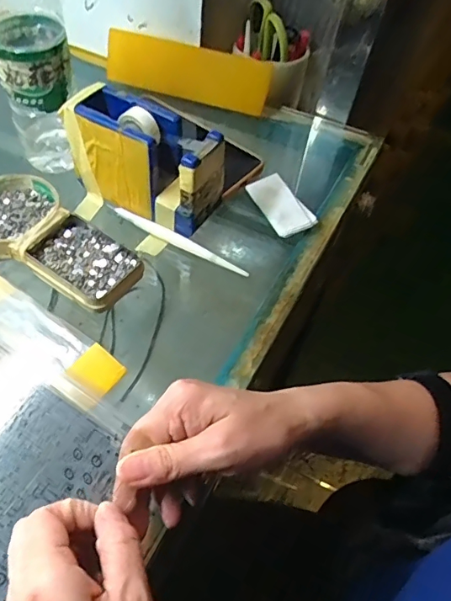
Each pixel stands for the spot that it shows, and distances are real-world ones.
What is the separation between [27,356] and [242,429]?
6.74 inches

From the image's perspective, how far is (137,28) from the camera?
1.843 ft

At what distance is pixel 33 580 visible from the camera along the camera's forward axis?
190 mm

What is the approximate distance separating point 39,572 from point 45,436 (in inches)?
4.27

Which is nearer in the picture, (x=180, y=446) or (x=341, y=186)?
(x=180, y=446)

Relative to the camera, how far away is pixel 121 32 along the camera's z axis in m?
0.55

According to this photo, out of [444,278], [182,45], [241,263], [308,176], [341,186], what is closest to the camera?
[341,186]

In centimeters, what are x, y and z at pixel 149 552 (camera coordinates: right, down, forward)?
(-4.7, 15.7, 27.5)

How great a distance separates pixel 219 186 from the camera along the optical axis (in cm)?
41.5

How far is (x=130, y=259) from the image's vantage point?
394 millimetres

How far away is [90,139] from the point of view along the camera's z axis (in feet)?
1.32

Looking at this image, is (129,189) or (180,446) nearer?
(180,446)

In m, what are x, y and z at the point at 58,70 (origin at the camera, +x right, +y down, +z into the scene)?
(-0.139, -0.187, 0.404)

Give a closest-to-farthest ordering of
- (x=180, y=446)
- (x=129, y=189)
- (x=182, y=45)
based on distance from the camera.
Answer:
(x=180, y=446), (x=129, y=189), (x=182, y=45)

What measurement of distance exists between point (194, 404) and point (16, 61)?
313 millimetres

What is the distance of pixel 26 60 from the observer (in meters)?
0.38

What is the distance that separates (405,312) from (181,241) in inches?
63.68

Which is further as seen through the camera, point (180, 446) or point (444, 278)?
point (444, 278)

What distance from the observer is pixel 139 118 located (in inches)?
15.38

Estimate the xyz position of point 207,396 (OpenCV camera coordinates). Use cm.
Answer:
(-1.1, 5.5, 26.2)

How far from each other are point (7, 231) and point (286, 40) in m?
0.35

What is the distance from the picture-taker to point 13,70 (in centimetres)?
39.0

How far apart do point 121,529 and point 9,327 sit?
187mm
